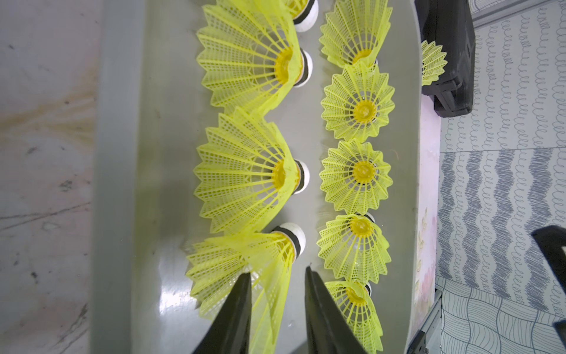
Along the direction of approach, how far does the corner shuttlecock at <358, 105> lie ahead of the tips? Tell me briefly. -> Looks like 6.0 inches.
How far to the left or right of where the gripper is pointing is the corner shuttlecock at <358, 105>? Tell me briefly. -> Close to 3.3 inches to the right.
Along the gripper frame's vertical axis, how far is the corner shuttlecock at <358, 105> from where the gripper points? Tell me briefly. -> Approximately 2.1 inches up.
